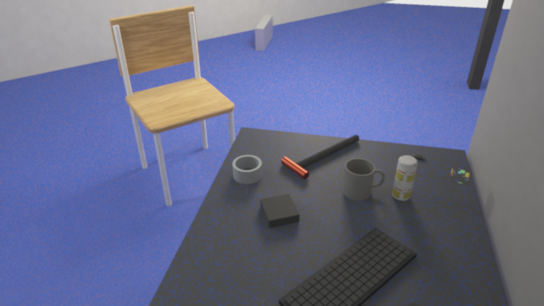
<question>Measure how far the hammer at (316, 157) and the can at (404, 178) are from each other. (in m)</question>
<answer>about 0.31 metres</answer>
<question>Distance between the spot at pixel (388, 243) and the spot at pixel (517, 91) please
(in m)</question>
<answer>about 0.51 metres</answer>
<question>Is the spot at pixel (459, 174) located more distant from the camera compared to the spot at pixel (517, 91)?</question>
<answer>yes</answer>
